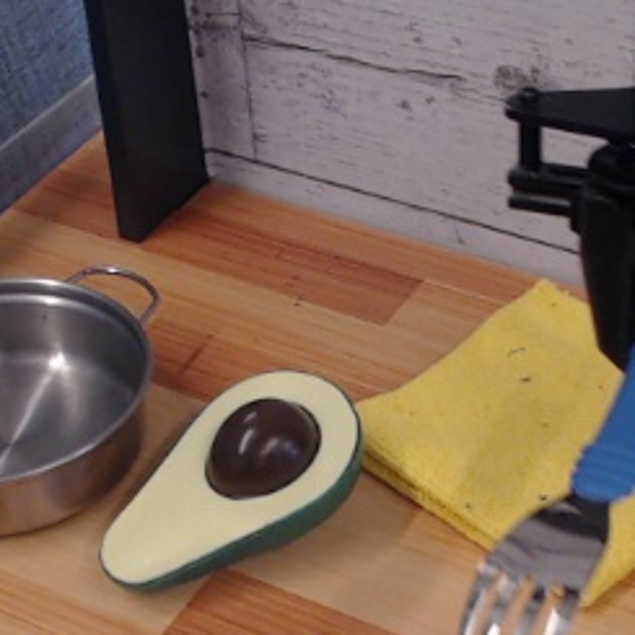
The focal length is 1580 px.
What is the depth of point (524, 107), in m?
0.398
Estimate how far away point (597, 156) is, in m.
0.398
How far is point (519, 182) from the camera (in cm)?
41.2
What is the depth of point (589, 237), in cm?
40.0
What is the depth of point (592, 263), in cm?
40.5
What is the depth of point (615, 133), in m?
0.385
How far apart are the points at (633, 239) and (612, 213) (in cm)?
1.0
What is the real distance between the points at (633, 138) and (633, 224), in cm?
2.3
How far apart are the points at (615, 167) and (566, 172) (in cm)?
1.7
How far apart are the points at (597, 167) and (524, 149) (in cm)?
2.1
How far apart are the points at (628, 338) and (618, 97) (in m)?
0.062
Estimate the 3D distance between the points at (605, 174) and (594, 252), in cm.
2.0
